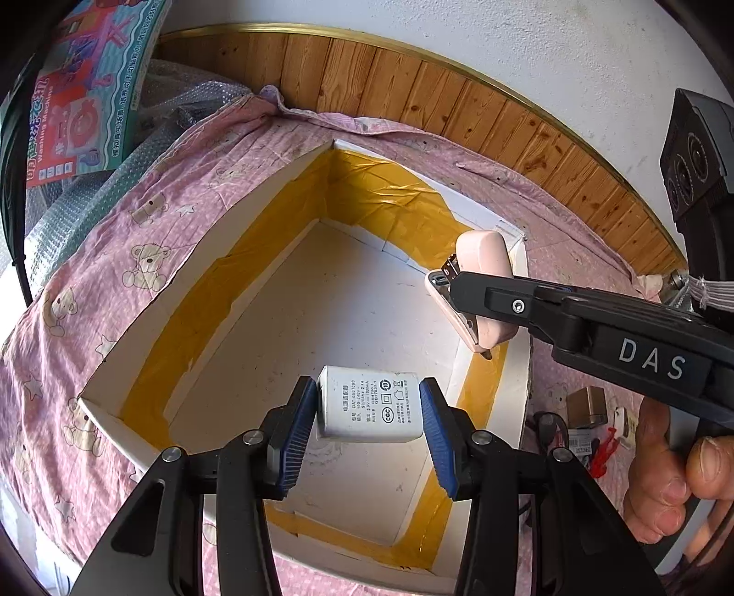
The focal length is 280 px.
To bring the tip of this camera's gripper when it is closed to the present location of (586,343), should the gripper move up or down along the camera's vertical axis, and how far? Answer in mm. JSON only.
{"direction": "up", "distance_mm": 26}

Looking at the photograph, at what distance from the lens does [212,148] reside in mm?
371

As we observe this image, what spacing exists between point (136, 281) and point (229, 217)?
0.545 feet

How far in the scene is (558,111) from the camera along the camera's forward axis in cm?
37.3

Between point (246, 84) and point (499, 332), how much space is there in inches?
26.92

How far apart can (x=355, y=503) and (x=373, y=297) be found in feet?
0.677

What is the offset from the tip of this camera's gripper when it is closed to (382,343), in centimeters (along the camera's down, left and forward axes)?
(-0.2, -1.6, 14.8)

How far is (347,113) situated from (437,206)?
0.400 m

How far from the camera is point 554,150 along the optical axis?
0.446 m

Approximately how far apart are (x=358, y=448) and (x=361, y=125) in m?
0.554

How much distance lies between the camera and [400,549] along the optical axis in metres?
0.168

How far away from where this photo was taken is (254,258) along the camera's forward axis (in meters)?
0.235

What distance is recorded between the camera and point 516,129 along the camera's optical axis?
1.444 ft

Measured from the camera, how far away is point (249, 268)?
235 mm

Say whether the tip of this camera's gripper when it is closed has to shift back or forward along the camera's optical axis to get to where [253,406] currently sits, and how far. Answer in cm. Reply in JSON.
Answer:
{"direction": "forward", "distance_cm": 8.5}

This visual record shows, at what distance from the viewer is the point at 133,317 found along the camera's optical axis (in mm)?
216

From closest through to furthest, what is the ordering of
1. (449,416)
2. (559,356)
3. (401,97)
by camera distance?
1. (559,356)
2. (449,416)
3. (401,97)

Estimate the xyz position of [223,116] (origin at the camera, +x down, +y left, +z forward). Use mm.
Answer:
(-331, 244, 349)

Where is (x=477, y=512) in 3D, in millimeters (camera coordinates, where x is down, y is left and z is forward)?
(49, -27, 51)

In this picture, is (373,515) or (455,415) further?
(373,515)

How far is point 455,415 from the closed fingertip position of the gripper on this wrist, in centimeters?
5.0

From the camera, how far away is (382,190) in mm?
277

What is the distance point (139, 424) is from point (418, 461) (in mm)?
225

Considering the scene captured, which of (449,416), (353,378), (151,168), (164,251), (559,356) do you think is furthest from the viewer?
(151,168)

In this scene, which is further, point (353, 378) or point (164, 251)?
point (164, 251)

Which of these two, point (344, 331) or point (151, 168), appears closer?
point (344, 331)

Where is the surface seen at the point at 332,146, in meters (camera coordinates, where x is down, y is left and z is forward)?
(-0.166, 0.035, 0.250)
